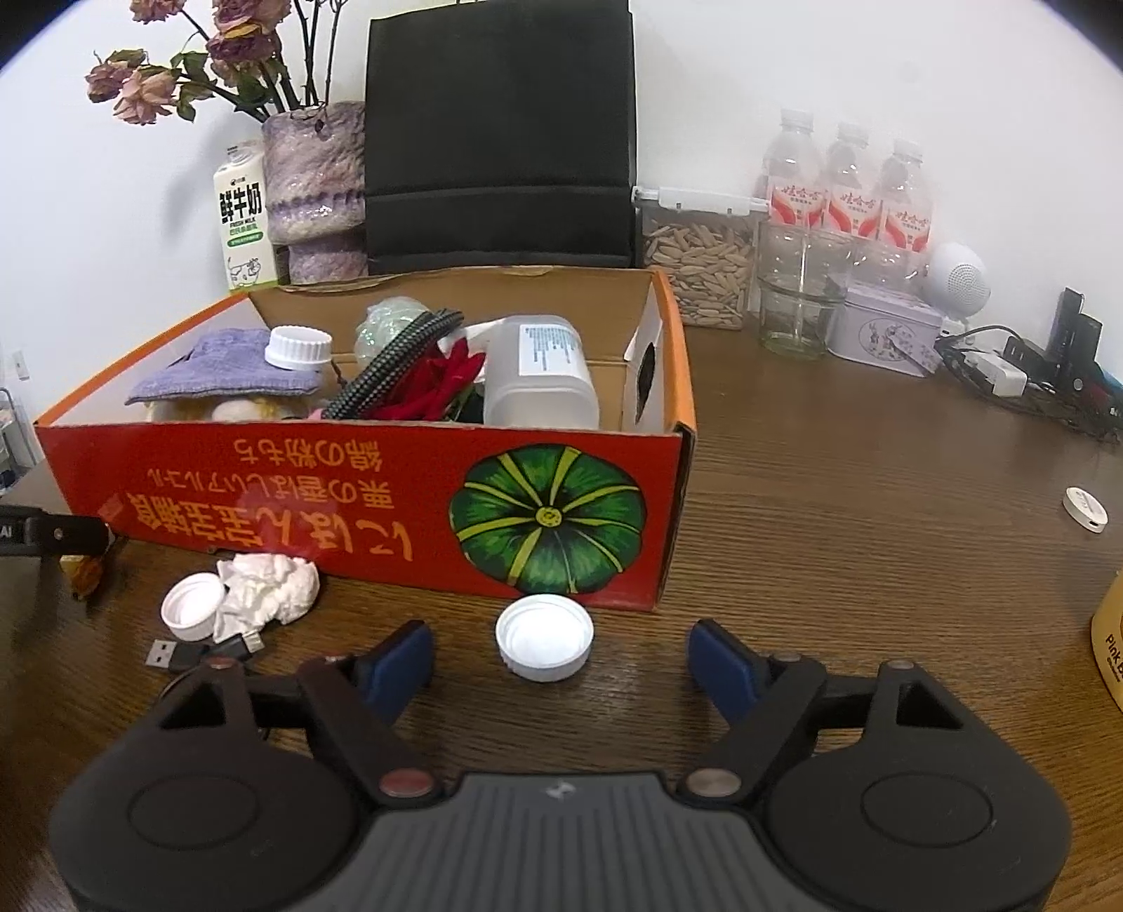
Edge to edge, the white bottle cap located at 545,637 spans 0.031m.
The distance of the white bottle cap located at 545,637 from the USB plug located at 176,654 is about 0.137m.
